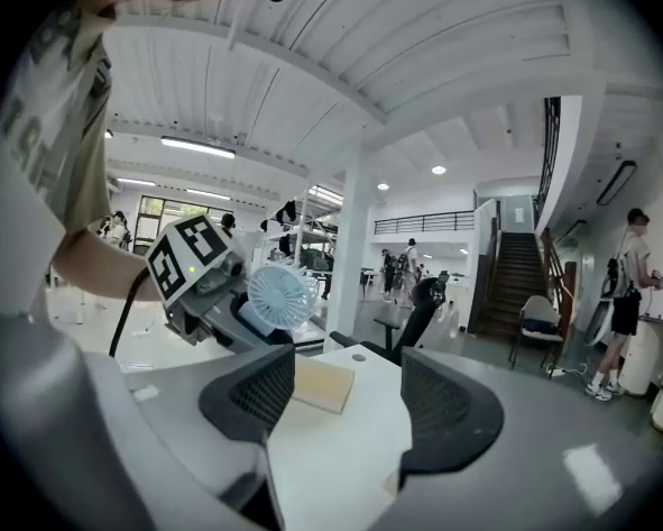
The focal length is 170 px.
depth to the tan board: 0.40 m
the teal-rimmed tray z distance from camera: Not in the image
point [444, 323] camera range: 2.69 m
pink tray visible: No
